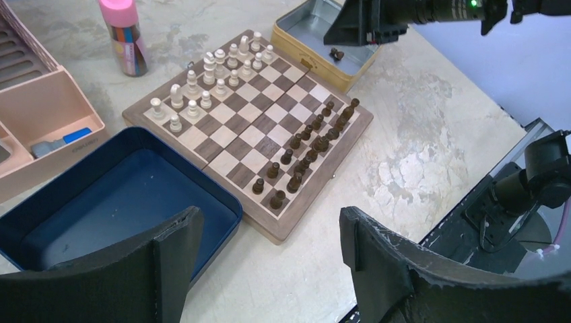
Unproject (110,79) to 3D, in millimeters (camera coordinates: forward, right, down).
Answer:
(448, -280, -132)

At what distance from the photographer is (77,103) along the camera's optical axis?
1.240 feet

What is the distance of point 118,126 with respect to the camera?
415 millimetres

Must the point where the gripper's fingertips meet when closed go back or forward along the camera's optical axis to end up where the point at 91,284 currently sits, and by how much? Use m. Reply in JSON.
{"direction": "back", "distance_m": 0.085}

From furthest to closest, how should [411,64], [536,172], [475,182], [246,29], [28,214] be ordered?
[411,64], [246,29], [475,182], [536,172], [28,214]

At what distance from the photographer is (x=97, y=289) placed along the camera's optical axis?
0.214 ft

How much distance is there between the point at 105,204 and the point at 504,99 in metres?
0.855

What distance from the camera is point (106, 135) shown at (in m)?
0.377

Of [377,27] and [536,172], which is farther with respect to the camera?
[536,172]

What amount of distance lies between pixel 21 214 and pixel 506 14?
20.76 inches

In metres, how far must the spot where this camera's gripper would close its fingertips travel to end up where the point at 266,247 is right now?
0.252

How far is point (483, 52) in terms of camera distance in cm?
68.5

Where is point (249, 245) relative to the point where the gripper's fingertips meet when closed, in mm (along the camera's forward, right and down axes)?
(232, -45, 81)

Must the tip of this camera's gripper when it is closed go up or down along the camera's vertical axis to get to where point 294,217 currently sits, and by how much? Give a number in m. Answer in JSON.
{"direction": "down", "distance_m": 0.046}

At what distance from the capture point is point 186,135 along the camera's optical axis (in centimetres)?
40.6

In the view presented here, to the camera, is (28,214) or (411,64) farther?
(411,64)

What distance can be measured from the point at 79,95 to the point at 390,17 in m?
0.390

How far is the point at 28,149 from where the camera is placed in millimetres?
363

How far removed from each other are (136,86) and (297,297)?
15.58 inches

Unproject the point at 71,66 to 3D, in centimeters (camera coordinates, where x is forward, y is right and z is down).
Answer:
(44.4, -33.9, -15.2)

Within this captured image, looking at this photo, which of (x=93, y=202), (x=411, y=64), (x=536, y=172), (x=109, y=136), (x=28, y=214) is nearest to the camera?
(x=28, y=214)

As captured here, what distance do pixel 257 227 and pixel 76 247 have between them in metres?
0.210

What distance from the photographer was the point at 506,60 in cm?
66.0

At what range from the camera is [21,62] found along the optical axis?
42.0cm

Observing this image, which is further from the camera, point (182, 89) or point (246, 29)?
point (246, 29)

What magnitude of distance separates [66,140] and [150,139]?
0.323ft

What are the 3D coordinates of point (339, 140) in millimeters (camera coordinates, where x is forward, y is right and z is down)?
(468, 81, -38)
